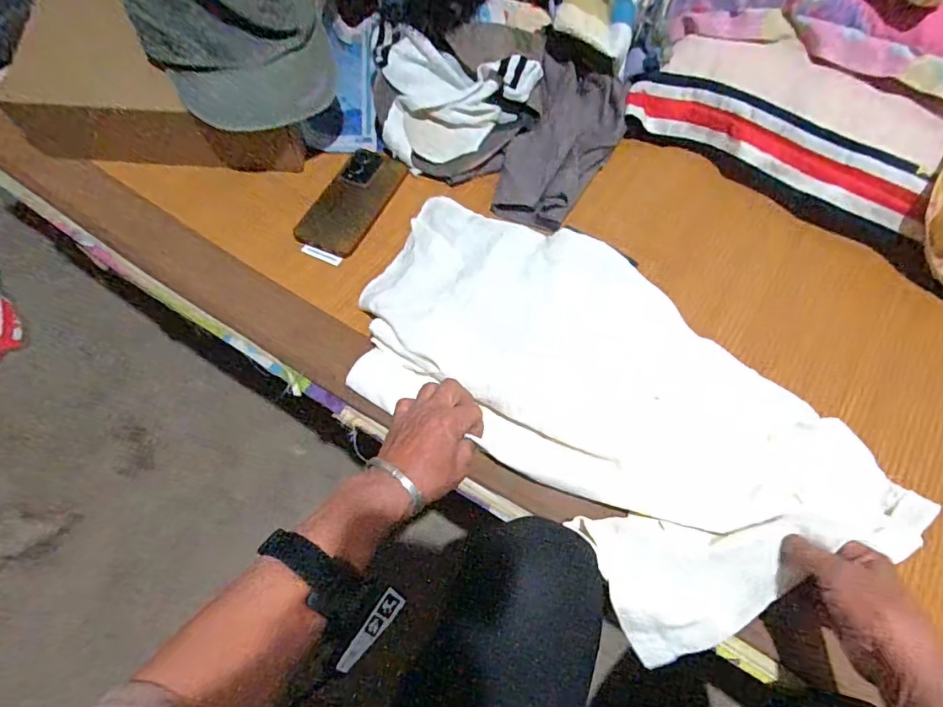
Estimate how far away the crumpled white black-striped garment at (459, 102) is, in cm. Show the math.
Endpoints: (373, 97), (540, 97)
Physical span: about 21.5 cm
Apparent span = 540 - 373 = 167 px
Focal length: about 520 px
Distance from the camera = focal length * physical span / apparent span = 520 * 21.5 / 167 = 66.9 cm
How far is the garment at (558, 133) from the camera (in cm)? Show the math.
Endpoints: (596, 73), (530, 227)
Physical span: about 21.6 cm
Apparent span = sqrt((596 - 530)^2 + (227 - 73)^2) = 168 px
Distance from the camera = focal length * physical span / apparent span = 520 * 21.6 / 168 = 66.9 cm
